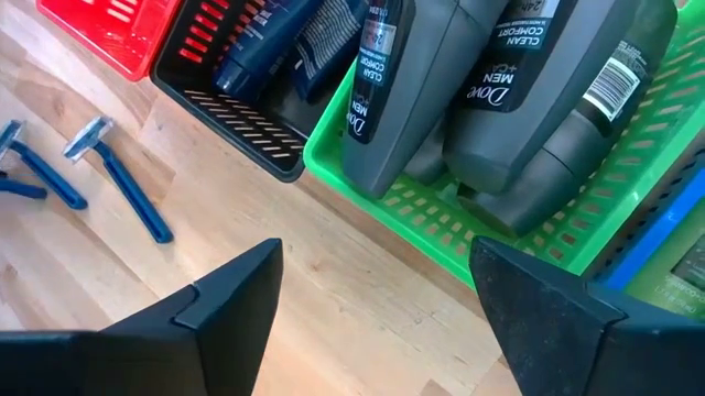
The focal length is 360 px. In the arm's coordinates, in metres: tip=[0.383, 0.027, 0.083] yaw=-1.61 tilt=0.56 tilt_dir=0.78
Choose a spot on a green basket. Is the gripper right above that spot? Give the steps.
Green basket: pixel (463, 235)
Spot straight below the gripper: (413, 247)
Error right in the image: about 0.015 m
Error up in the image: about 0.003 m
Image right, in the arm's axes = (cos(yaw), sin(yaw)) = (cos(-1.61), sin(-1.61)) = (-0.039, -0.999)
Image up, in the arm's axes = (-sin(yaw), cos(yaw)) = (0.999, -0.039)
Move = error right * image right + error up * image up = 0.015 * (-0.039, -0.999) + 0.003 * (0.999, -0.039) = (0.002, -0.015) m
Target = tip + move = (0.383, 0.027) + (0.002, -0.015) = (0.385, 0.012) m
Length of the move = sqrt(0.002^2 + (-0.015)^2) = 0.015 m
Lined up (within 0.02 m)? 0.015 < 0.02, so yes
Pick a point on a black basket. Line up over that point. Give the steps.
Black basket: pixel (237, 127)
Spot straight below the gripper: (413, 247)
Error right in the image: about -0.094 m
Error up in the image: about 0.056 m
Image right, in the arm's axes = (cos(yaw), sin(yaw)) = (cos(-1.61), sin(-1.61)) = (-0.039, -0.999)
Image up, in the arm's axes = (-sin(yaw), cos(yaw)) = (0.999, -0.039)
Move = error right * image right + error up * image up = -0.094 * (-0.039, -0.999) + 0.056 * (0.999, -0.039) = (0.060, 0.092) m
Target = tip + move = (0.383, 0.027) + (0.060, 0.092) = (0.443, 0.119) m
Length of the move = sqrt(0.060^2 + 0.092^2) = 0.110 m
Lined up to begin with (within 0.02 m)? 0.110 >= 0.02, so no
